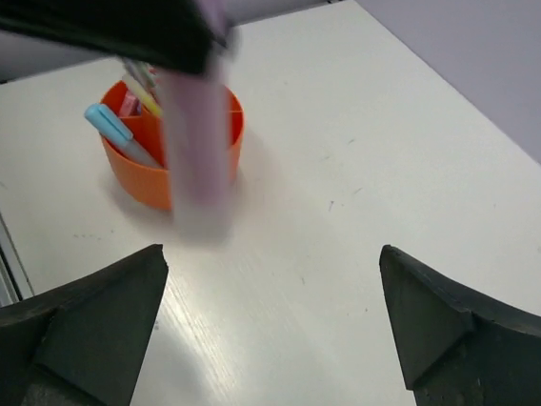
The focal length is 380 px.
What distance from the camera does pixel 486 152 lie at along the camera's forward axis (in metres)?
0.574

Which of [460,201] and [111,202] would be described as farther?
[460,201]

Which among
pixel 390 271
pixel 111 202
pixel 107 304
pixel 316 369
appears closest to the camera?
pixel 107 304

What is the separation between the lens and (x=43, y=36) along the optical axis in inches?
3.98

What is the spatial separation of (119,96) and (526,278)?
0.538 m

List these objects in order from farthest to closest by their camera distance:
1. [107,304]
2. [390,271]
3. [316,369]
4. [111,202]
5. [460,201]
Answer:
[460,201], [111,202], [316,369], [390,271], [107,304]

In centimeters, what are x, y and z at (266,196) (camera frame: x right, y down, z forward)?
(-0.5, -0.8, 47.1)

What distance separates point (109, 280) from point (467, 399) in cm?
9.4

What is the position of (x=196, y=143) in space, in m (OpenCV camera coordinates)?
(-0.024, -0.020, 0.126)

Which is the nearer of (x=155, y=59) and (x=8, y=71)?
(x=155, y=59)

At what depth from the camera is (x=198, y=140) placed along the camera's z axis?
125mm

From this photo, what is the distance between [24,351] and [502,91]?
692mm

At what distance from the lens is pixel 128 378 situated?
0.116 m

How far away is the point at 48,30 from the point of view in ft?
0.330

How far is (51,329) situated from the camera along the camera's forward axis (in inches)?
3.16

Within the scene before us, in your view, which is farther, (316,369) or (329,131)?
(329,131)

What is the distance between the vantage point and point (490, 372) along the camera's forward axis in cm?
6.7

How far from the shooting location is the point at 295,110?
562mm

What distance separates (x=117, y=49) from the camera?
0.106 m

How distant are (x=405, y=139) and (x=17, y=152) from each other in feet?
1.705

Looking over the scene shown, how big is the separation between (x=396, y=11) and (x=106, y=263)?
0.649 metres

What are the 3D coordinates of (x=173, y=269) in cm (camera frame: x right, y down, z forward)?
(-10.3, 7.1, 40.5)

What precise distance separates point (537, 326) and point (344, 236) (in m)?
0.390
